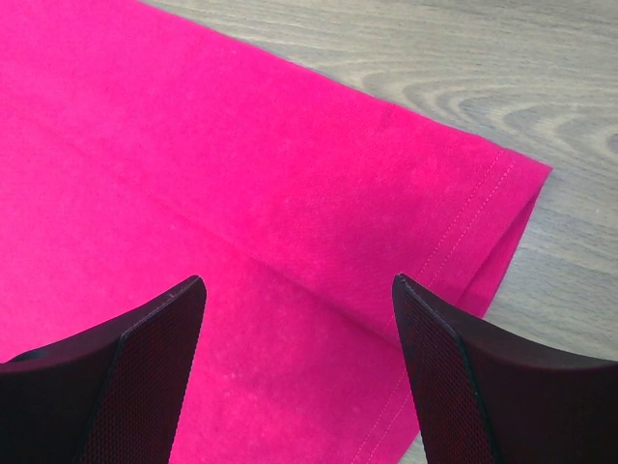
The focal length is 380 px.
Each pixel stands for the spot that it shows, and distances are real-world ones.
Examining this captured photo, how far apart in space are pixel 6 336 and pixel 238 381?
0.611 feet

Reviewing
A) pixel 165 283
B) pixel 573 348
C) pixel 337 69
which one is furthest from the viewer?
pixel 165 283

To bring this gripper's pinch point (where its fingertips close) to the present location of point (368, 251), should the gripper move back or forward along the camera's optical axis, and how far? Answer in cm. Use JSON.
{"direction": "forward", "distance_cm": 4.9}

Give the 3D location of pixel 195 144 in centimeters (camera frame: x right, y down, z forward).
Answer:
(-6.9, -5.3, 22.4)

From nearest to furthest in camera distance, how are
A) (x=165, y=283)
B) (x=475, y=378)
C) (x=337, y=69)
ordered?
(x=475, y=378), (x=337, y=69), (x=165, y=283)

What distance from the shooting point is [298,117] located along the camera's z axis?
0.678 feet

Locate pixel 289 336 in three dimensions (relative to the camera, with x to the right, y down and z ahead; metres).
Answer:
(-0.013, 0.058, 0.214)

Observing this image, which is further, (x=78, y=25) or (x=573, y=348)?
(x=78, y=25)

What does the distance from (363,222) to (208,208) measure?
92 millimetres

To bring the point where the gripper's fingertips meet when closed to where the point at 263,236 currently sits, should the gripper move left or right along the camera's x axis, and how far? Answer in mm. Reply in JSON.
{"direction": "left", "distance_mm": 21}

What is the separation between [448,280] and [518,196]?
50 millimetres

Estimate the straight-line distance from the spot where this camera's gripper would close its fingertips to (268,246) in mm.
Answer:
67

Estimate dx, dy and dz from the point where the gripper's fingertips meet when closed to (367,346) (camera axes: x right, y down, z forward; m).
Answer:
(0.036, 0.040, 0.053)

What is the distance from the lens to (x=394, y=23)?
7.64 inches

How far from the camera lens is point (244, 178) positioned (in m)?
0.216

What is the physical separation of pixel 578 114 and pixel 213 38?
19.5 cm

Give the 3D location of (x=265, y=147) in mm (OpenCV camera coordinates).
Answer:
(-26, -48, 212)

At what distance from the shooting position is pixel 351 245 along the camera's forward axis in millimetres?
200

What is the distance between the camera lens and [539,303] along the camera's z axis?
0.589 feet

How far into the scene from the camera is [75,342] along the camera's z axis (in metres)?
0.085

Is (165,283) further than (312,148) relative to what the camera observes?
Yes

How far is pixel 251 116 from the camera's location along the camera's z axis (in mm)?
214

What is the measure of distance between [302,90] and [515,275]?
0.144m

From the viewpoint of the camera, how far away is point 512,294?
183 mm

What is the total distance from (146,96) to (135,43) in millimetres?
34

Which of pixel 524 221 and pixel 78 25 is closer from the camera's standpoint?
pixel 524 221

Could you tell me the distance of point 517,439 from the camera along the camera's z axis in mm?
63
